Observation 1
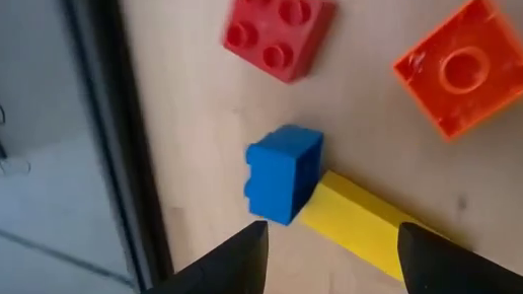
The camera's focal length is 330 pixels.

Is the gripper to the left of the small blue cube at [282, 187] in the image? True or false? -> false
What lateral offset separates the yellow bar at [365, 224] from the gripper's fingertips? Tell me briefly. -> 1.4 cm right or so.
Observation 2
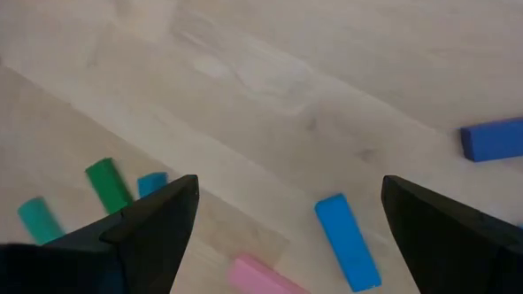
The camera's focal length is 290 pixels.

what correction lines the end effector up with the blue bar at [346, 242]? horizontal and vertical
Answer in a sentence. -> Move 5.5 cm right and 10.1 cm down to align with the blue bar at [346, 242].
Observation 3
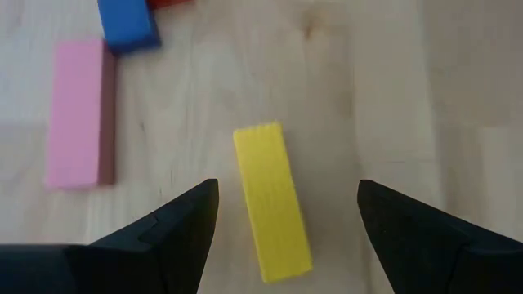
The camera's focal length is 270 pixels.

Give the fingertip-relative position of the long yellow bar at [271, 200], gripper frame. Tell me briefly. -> Should be 0.6 cm left, 1.0 cm down and 1.3 cm forward.
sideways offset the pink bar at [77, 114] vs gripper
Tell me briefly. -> Maybe 10.1 cm left.
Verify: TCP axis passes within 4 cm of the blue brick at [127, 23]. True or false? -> false
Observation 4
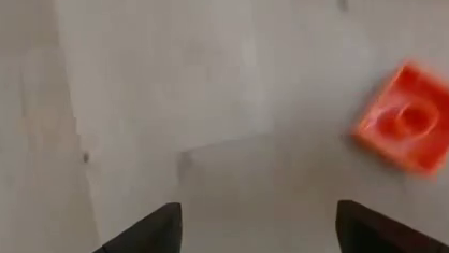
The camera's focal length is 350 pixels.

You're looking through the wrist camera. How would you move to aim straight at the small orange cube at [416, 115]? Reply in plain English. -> 6.0 cm right and 2.5 cm up to line up with the small orange cube at [416, 115].
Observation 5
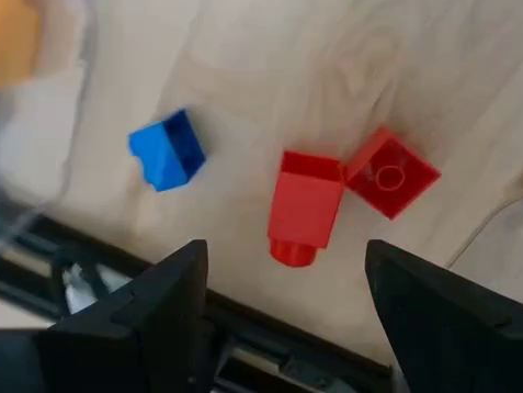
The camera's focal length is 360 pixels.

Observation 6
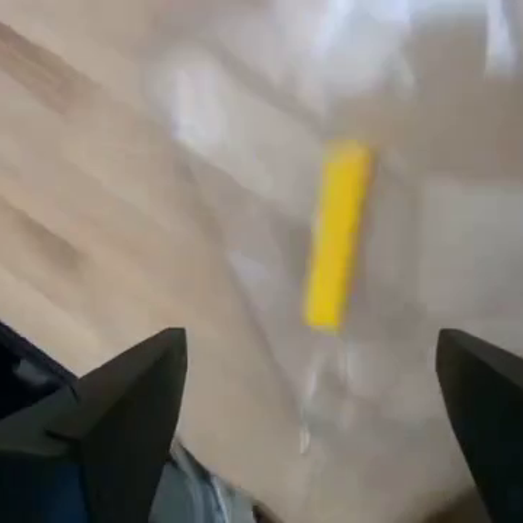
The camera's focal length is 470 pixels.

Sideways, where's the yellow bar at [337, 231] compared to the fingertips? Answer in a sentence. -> My estimate is 2.1 cm right.
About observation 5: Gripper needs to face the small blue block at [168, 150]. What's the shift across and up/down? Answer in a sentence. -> Jog 5.0 cm left and 1.9 cm up.
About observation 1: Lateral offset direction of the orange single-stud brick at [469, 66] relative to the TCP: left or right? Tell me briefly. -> Right, no doubt.
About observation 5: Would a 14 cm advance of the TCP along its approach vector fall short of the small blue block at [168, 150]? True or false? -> false
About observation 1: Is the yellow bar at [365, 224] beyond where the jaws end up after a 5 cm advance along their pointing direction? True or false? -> false
